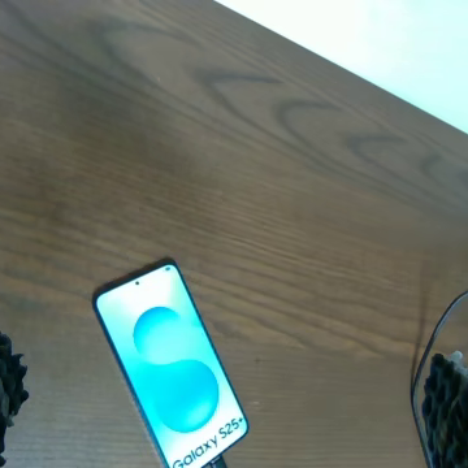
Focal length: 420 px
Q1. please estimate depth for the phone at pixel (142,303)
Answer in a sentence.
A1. The distance between the lens and the phone at pixel (142,303) is 13.0in.

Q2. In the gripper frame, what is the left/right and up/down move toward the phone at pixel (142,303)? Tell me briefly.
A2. You'd move 2.6in left and 4.8in down.

